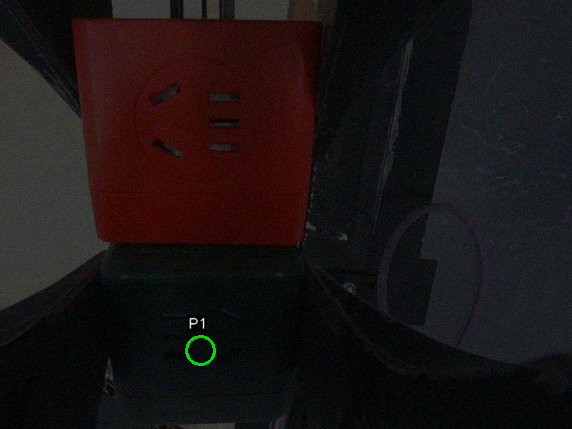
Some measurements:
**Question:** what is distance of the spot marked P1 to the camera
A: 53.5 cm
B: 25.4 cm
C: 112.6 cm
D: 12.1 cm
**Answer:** D

